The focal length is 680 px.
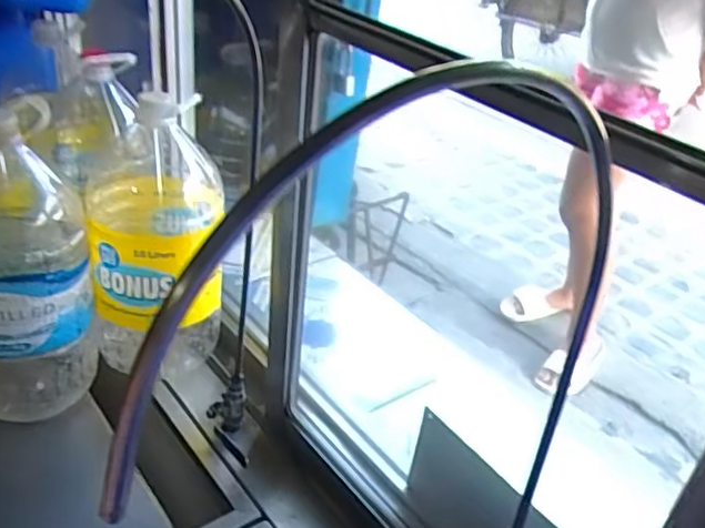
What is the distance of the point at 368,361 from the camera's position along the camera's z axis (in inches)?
49.26

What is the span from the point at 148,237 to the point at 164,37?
0.543m

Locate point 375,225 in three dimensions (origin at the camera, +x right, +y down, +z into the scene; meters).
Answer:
(0.089, -0.147, 2.623)

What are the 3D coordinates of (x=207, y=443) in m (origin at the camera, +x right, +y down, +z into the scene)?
(-0.218, 0.268, 1.010)

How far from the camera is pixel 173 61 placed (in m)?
1.350

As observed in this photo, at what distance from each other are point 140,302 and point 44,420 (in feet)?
0.757

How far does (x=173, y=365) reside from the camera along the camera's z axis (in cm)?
112.6

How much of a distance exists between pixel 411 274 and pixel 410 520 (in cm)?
167.5

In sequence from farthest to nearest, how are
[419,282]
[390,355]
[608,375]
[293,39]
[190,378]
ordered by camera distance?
[419,282] > [608,375] > [390,355] > [190,378] > [293,39]

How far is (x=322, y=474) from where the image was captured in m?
0.942

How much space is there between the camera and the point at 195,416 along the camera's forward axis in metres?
1.055

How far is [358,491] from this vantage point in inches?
35.97

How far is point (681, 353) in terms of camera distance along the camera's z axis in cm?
219.7

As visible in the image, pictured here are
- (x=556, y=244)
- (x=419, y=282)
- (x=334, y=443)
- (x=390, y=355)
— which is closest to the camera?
(x=334, y=443)

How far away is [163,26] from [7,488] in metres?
0.862

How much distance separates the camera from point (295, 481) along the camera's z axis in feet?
3.191

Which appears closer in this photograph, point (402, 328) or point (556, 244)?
point (402, 328)

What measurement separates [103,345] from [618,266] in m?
2.001

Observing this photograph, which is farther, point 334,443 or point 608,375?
point 608,375

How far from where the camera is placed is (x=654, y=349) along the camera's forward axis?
2.225 meters

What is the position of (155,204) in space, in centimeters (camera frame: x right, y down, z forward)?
(-31.7, -9.6, 108.7)

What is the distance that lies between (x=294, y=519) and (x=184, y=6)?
921 millimetres

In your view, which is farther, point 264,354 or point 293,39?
point 264,354
